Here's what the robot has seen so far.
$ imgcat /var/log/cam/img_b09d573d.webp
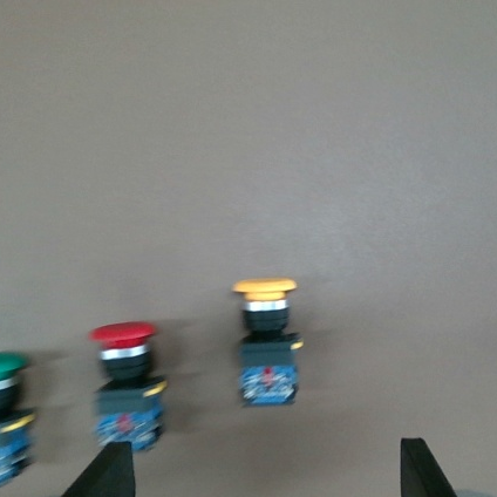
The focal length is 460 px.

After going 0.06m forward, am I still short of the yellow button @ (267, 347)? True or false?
True.
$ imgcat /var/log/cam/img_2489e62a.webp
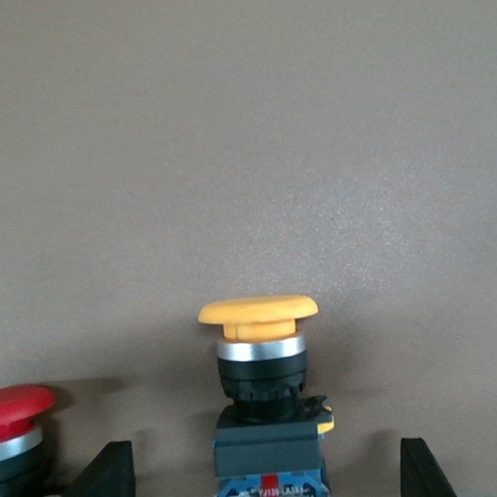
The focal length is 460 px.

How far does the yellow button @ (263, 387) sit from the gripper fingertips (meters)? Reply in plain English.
Around 0.029m to the yellow button @ (263, 387).
